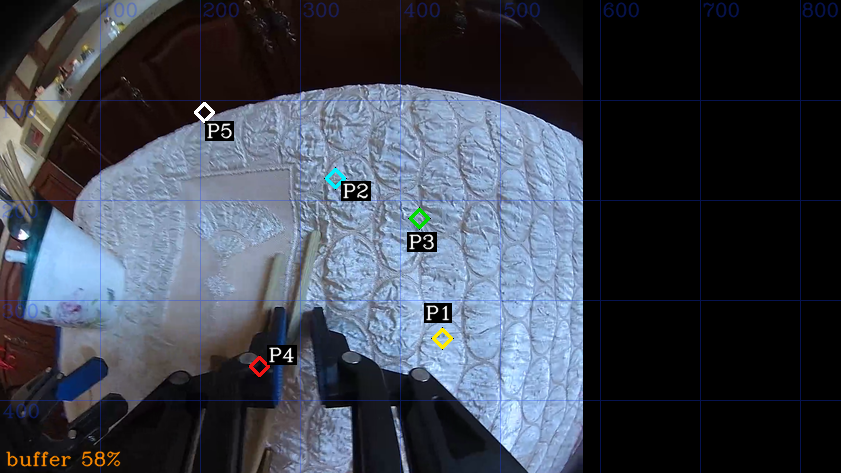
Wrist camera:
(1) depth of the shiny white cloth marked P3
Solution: 4.4 in
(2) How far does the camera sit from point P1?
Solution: 3.7 in
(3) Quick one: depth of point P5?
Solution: 19.7 in
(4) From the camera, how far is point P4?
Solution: 3.0 in
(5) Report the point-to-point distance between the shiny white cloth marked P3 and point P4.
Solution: 4.3 in
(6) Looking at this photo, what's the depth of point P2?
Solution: 4.8 in
